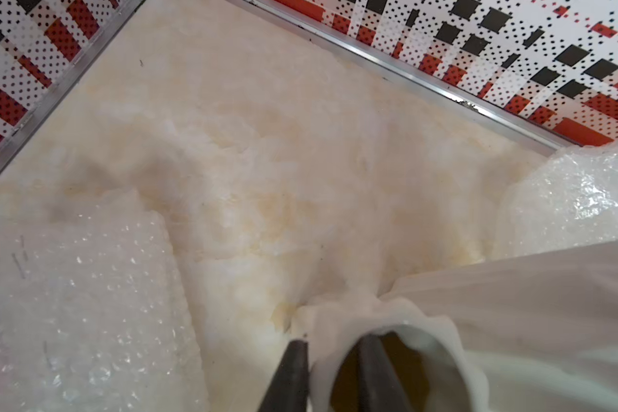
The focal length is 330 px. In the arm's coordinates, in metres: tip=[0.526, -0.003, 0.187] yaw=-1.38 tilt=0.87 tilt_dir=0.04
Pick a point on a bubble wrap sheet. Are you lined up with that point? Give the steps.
Bubble wrap sheet: at (83, 384)
Spot straight below the gripper: (290, 330)
Offset right in the picture ≈ -0.102 m
Offset up in the picture ≈ -0.019 m
Picture right, in the arm's axes = (cos(yaw), sin(yaw)) = (cos(-1.38), sin(-1.38)) = (0.190, -0.982)
Picture up, in the arm's axes = (-sin(yaw), cos(yaw)) = (0.982, 0.190)
Move = offset right * picture right + offset up * picture up = -0.102 * (0.190, -0.982) + (-0.019) * (0.982, 0.190) = (-0.038, 0.097) m
Target = tip + move = (0.526, -0.003) + (-0.038, 0.097) = (0.488, 0.094) m
Length of the move = sqrt((-0.038)^2 + 0.097^2) = 0.104 m
Lined up (within 0.02 m)? 0.104 >= 0.02, so no
